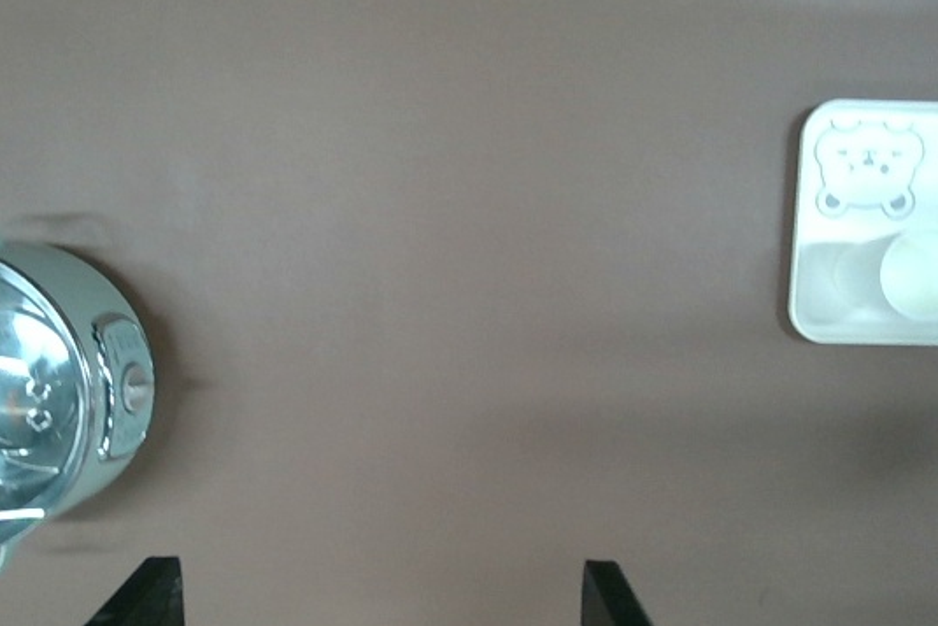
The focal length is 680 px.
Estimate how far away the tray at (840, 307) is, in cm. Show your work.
Actual span ≈ 22.6 cm
Opposite edges: (882, 344), (887, 100)
Span in pixels = √((887 - 882)² + (344 - 100)²) = 244 px
Distance = focal length × actual span / span in pixels = 680 × 22.6 / 244 = 63.0 cm
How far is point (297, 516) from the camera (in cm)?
65.8
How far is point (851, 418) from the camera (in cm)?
65.3
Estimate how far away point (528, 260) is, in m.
0.638
